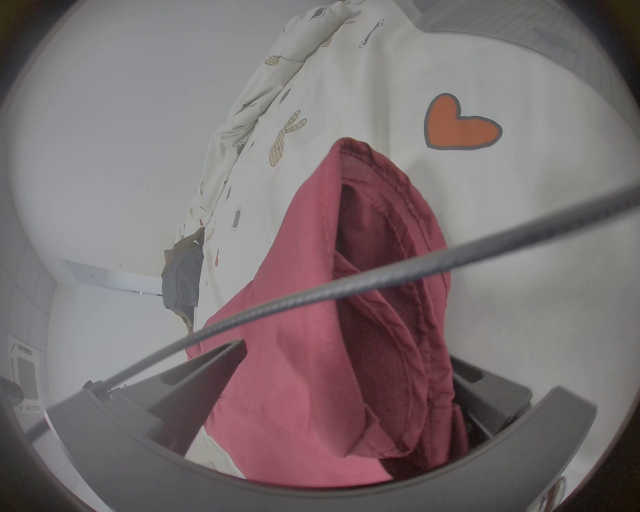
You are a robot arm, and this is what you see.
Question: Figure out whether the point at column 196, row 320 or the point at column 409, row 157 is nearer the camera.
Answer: the point at column 409, row 157

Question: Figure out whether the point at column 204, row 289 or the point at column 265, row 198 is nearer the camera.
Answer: the point at column 265, row 198

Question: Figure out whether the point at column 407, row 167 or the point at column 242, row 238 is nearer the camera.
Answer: the point at column 407, row 167

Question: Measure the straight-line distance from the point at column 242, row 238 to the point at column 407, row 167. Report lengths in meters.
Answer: ~0.230 m

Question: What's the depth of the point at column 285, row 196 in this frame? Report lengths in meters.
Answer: ~0.158 m

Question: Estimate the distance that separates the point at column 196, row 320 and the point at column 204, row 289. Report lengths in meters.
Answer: ~0.188 m

